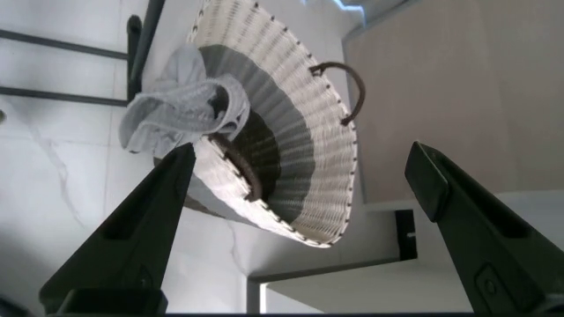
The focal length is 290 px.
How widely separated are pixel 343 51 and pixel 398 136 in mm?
501

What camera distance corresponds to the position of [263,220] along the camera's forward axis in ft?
1.781

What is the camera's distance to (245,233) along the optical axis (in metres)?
0.940

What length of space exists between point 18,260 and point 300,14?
4.094 ft

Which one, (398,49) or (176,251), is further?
(398,49)

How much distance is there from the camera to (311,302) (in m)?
0.670

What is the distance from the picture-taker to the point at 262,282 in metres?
0.864

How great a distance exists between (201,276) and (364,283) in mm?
483

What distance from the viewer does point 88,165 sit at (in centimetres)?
73.9

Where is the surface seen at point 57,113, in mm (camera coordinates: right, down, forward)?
(-569, -114, 722)

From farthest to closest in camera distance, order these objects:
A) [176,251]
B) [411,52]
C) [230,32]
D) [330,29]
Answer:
1. [330,29]
2. [411,52]
3. [176,251]
4. [230,32]

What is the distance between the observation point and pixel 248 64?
2.323 feet

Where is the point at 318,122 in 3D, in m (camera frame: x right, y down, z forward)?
(0.094, -0.087, 0.712)

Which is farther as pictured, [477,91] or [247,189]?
[477,91]

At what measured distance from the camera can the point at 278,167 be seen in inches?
34.23

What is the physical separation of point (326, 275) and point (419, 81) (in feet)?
2.562

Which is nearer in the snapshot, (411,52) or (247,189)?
(247,189)

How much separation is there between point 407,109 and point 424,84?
105mm

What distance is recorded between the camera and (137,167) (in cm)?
80.0

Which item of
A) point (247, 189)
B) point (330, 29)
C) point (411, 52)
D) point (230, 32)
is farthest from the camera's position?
point (330, 29)

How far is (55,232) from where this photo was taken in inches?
26.73

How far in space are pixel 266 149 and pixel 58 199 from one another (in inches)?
21.71

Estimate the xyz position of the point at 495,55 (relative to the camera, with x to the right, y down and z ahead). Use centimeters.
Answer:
(67.5, -32.3, 88.7)
